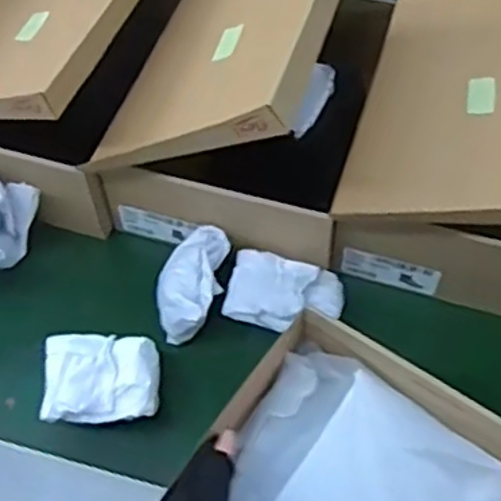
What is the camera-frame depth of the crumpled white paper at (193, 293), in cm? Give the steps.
Edges: (223, 232), (166, 341)
True size parallel to the image plane ≈ 12.7 cm
Size in the image = sqrt((223 - 166)^2 + (341 - 232)^2) = 123 px
Focal length ≈ 780 px
Depth = focal length * true size / size in the image = 780 * 12.7 / 123 = 80.5 cm
